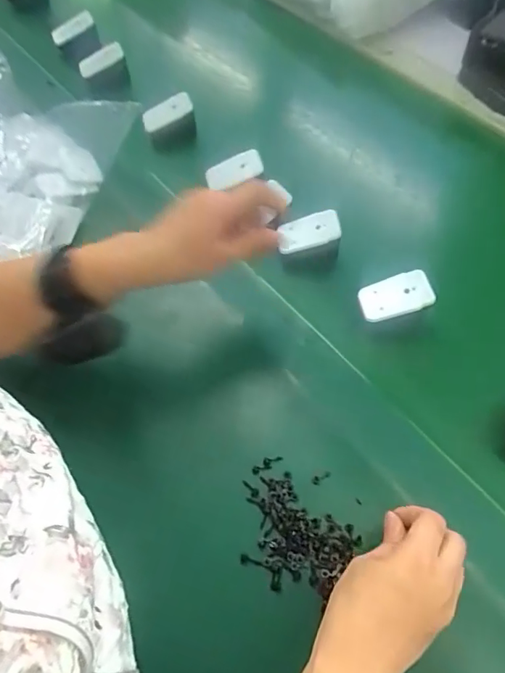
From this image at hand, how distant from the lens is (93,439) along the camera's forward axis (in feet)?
1.437

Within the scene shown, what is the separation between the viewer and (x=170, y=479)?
43.4 cm

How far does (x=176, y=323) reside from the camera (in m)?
0.501

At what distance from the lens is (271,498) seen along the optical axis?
419 mm

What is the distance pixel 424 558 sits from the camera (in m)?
0.311

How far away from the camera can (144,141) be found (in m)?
0.620

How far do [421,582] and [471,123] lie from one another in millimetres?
581

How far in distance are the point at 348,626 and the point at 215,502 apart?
159mm

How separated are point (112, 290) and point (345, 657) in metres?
0.297

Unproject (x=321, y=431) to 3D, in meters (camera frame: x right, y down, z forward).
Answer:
(0.062, 0.085, 0.448)

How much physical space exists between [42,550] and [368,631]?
19.0 cm

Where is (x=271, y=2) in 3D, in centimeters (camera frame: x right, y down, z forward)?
(2.8, -50.5, 75.4)

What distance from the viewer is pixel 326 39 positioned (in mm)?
724

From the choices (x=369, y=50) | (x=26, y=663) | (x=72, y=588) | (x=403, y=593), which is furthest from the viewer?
(x=369, y=50)

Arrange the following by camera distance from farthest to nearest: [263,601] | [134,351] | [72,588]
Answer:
[134,351], [263,601], [72,588]

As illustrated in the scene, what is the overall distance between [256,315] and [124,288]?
0.148 meters

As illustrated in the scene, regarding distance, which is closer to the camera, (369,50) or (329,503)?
(329,503)

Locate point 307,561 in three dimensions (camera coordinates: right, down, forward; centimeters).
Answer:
(4.3, 17.8, 39.5)

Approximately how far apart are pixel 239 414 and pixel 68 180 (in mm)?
330

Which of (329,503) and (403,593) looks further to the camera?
(329,503)

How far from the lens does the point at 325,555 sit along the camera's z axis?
0.397 m

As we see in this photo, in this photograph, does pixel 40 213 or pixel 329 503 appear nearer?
pixel 329 503

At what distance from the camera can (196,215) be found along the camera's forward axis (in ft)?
1.279
